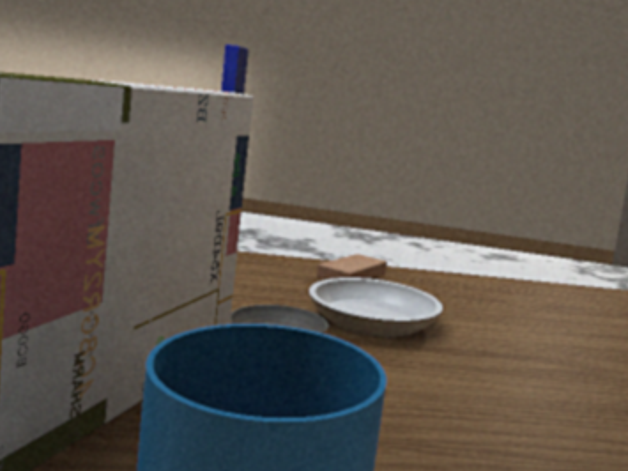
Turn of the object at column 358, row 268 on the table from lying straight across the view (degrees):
56
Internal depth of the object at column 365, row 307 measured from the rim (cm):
1
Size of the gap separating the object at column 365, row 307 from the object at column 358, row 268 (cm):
3
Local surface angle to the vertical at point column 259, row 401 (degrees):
0
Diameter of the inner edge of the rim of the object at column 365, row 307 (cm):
7
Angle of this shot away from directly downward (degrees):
78
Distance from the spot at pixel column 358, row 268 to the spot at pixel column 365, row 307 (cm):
7
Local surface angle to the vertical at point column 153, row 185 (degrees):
0
